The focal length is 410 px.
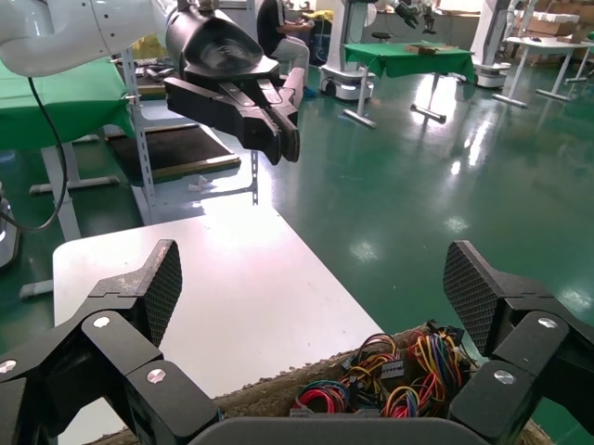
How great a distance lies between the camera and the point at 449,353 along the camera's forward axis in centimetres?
37.5

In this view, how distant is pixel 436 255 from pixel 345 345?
1.378 m

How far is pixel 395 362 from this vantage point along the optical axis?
36.4 centimetres

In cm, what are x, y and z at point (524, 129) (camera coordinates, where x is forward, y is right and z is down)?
(333.9, 185.2, -75.9)

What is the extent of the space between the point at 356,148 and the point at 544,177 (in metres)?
1.228

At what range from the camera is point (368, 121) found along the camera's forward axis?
3319mm

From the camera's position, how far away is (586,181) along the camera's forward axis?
8.622ft

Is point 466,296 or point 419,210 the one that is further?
point 419,210

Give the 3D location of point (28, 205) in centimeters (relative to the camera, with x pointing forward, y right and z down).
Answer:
(216.8, -147.8, -9.4)

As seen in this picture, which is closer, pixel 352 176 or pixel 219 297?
pixel 219 297

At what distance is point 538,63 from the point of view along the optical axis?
4965 millimetres

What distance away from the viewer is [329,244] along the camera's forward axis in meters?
2.034

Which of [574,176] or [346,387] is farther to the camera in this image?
[574,176]

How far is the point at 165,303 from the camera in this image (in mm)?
127

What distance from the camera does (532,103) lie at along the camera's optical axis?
12.733 ft

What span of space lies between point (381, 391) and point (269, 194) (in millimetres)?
2110

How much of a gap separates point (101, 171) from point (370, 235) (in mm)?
1725

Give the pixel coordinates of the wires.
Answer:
(391,375)
